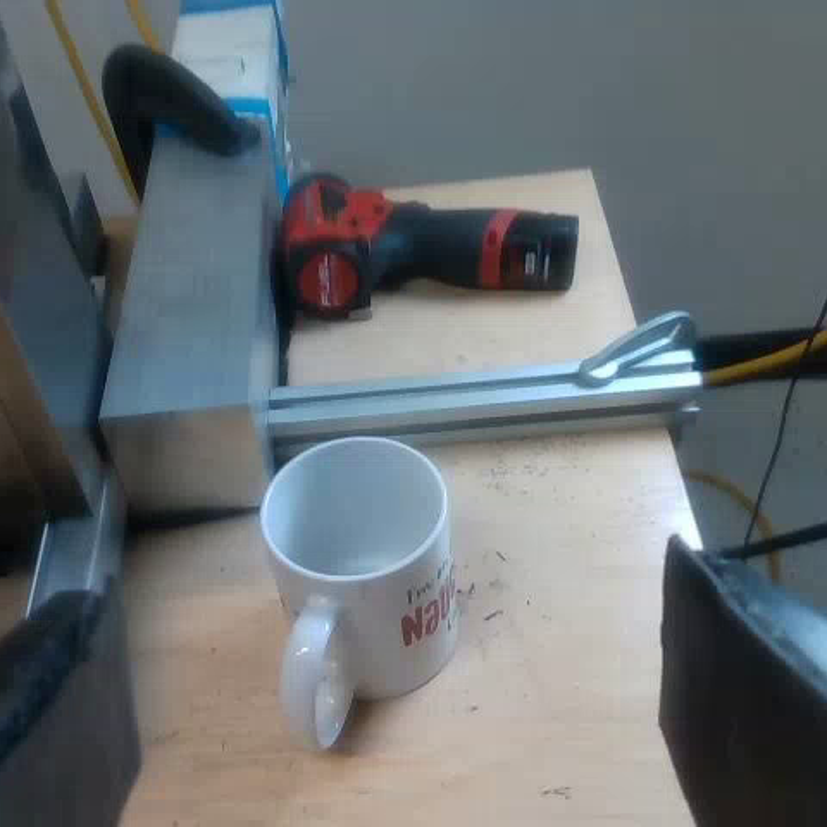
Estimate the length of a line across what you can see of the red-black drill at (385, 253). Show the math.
True size ≈ 18.4 cm
Opposite edges: (283, 239), (570, 280)
Apparent size = √((570 - 283)² + (280 - 239)²) = 290 px
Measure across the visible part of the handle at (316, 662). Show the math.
True size ≈ 6.2 cm
Opposite edges: (316, 598), (316, 746)
Apparent size = 746 - 598 = 148 px
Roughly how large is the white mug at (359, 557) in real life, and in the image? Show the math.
True size ≈ 11.8 cm
Opposite edges: (346, 440), (376, 698)
Apparent size = √((376 - 346)² + (698 - 440)²) = 260 px
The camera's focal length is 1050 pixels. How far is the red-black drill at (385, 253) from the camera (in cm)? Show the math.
Depth = focal length · true size / apparent size = 1050 · 18.4 / 290 = 66.6 cm
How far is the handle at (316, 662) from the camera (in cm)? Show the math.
Depth = focal length · true size / apparent size = 1050 · 6.2 / 148 = 44.0 cm
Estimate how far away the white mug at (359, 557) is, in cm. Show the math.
Depth = focal length · true size / apparent size = 1050 · 11.8 / 260 = 47.7 cm
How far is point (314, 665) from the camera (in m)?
0.41
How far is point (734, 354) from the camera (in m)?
1.53
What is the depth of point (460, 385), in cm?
58.6
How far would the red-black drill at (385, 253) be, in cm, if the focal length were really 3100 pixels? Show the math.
Depth = focal length · true size / apparent size = 3100 · 18.4 / 290 = 196.7 cm
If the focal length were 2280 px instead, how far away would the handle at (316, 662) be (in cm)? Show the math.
Depth = focal length · true size / apparent size = 2280 · 6.2 / 148 = 95.5 cm
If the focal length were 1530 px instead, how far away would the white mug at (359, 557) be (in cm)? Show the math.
Depth = focal length · true size / apparent size = 1530 · 11.8 / 260 = 69.4 cm
